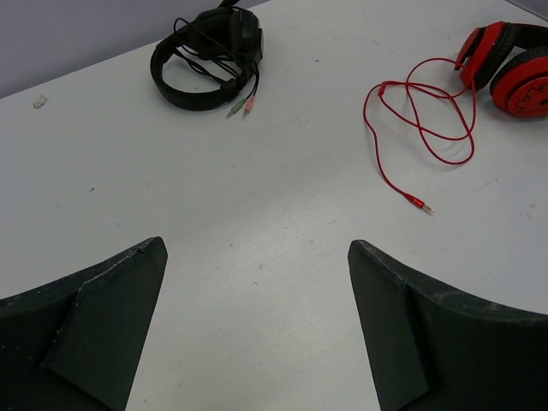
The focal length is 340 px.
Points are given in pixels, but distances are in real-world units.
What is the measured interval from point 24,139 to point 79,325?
1.843 feet

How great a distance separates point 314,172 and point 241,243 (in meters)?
0.136

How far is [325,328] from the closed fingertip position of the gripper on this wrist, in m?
0.228

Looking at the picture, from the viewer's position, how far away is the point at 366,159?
44.9 cm

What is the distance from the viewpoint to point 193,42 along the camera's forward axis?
55.0 centimetres

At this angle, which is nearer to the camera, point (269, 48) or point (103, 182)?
point (103, 182)

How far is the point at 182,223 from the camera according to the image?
0.418 meters

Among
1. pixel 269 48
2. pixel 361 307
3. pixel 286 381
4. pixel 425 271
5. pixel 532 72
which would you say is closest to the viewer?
pixel 361 307

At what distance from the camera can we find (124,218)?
1.405 ft

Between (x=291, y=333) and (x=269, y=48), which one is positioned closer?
(x=291, y=333)

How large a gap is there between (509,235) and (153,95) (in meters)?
0.537

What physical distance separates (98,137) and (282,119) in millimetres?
281

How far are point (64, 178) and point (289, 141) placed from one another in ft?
1.057

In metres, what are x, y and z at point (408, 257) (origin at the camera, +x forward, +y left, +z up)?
(0.374, -0.158, -0.054)

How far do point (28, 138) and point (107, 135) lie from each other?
129 mm

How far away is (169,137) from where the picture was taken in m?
0.497

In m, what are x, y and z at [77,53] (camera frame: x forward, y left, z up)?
(0.590, 0.337, 0.275)

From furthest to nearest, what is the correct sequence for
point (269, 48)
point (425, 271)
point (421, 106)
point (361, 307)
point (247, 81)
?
point (269, 48)
point (247, 81)
point (421, 106)
point (425, 271)
point (361, 307)

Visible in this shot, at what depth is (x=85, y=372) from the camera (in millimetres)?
87

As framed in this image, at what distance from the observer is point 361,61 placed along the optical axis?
0.557m

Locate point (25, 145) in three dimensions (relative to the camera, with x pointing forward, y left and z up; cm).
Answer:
(50.9, 37.1, 9.6)

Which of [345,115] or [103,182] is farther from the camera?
[345,115]

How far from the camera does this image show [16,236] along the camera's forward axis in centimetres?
42.5

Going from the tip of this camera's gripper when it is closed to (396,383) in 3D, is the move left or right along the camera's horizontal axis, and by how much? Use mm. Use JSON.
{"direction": "right", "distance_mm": 42}

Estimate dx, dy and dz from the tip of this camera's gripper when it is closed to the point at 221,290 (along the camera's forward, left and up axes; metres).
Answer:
(0.220, 0.045, -0.073)

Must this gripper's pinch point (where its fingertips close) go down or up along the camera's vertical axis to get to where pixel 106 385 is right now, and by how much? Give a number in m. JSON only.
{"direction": "down", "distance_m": 0.036}

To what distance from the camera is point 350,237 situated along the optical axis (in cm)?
39.2
